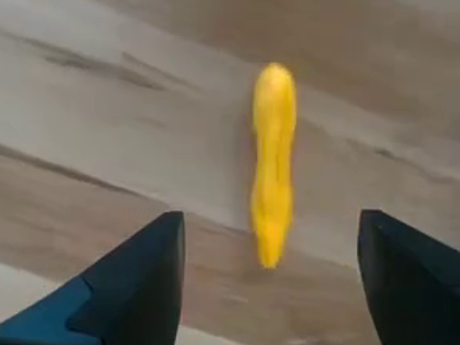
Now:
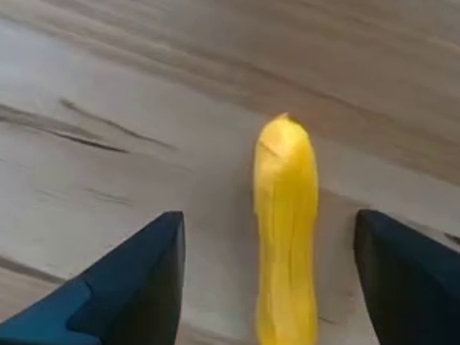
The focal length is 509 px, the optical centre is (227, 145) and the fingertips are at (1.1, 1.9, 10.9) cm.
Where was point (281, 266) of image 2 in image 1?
[271, 167]
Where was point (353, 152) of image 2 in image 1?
[316, 92]
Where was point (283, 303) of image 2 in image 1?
[271, 190]
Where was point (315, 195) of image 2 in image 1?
[294, 119]
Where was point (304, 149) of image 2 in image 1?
[289, 88]
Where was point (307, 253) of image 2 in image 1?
[288, 157]
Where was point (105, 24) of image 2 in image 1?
[154, 1]
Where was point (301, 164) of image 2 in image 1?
[286, 99]
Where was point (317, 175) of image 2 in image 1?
[295, 106]
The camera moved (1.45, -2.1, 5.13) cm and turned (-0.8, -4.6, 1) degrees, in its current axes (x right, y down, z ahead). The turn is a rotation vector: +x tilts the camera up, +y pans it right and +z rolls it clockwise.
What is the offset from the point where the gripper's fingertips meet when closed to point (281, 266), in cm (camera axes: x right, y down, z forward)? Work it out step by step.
Same point in image 1: (271, 167)
Lens distortion: small
With the camera's turn undone = (271, 167) rotated by (0.8, 4.6, -1) degrees = (313, 159)
Parallax in y = 159 - 266 = -107 px
Pixels from centre = 159 - 145 = 14 px
Depth = (focal length * move down - pixels from centre * move ahead) / parallax = (509 * (-2.1) - 14 * 5.13) / (-107) = (-1068.9 - 71.82) / (-107) = -1140.72 / (-107) = 10.7 cm
Right of the camera = (x - centre x) * depth / focal length = (281 - 227) * 10.7 / 509 = 1.1 cm
Down from the camera = (y - centre y) * depth / focal length = (266 - 145) * 10.7 / 509 = 2.5 cm
From the fingertips = (right, down, depth) - fingertips = (1.1, 2.5, 10.7) - (1.1, 1.9, 10.9) = (0.0, 0.6, -0.2) cm
Is that point where the fingertips would close? yes
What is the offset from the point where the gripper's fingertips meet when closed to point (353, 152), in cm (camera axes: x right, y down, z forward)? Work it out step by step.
Same point in image 1: (316, 92)
Lens distortion: small
With the camera's turn undone = (316, 92) rotated by (0.8, 4.6, -1) degrees = (358, 82)
Parallax in y = 82 - 152 = -70 px
Pixels from centre = 82 - 145 = -63 px
Depth = (focal length * move down - pixels from centre * move ahead) / parallax = (509 * (-2.1) - (-63) * 5.13) / (-70) = (-1068.9 - (-323.19)) / (-70) = -745.71 / (-70) = 10.7 cm
Right of the camera = (x - centre x) * depth / focal length = (353 - 227) * 10.7 / 509 = 2.6 cm
Down from the camera = (y - centre y) * depth / focal length = (152 - 145) * 10.7 / 509 = 0.1 cm
From the fingertips = (right, down, depth) - fingertips = (2.6, 0.1, 10.7) - (1.1, 1.9, 10.9) = (1.5, -1.8, -0.2) cm
Is that point where the fingertips would close? maybe
